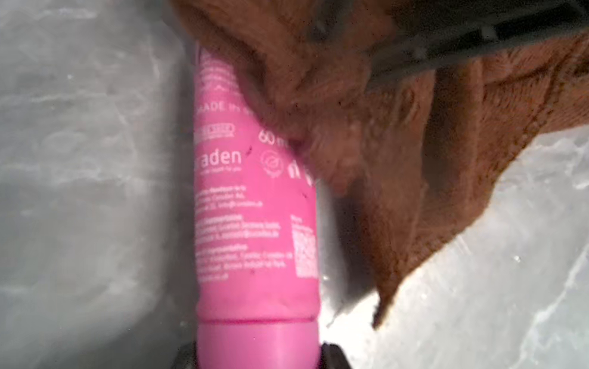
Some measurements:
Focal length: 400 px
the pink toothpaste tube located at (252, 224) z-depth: 9 cm
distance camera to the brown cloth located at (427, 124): 11 cm
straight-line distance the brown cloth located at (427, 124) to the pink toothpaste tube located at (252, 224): 6 cm
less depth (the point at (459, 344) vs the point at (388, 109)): The point at (388, 109)
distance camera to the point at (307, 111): 10 cm
